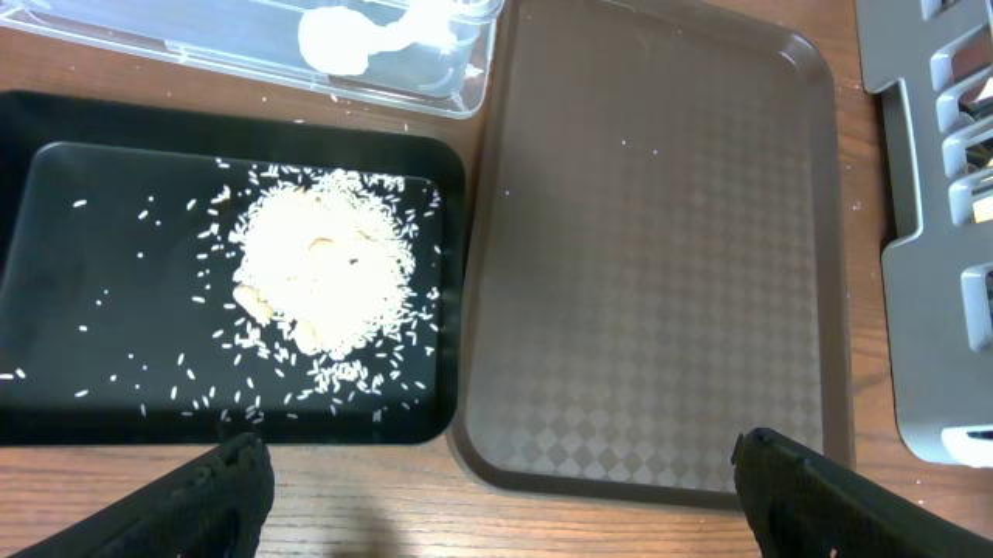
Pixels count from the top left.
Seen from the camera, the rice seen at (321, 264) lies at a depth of 12.4 inches.
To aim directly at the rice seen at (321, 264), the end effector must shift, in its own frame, down.
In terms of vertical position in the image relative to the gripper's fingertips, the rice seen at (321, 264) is further up.
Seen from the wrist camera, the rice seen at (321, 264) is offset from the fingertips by 4.4 inches left.
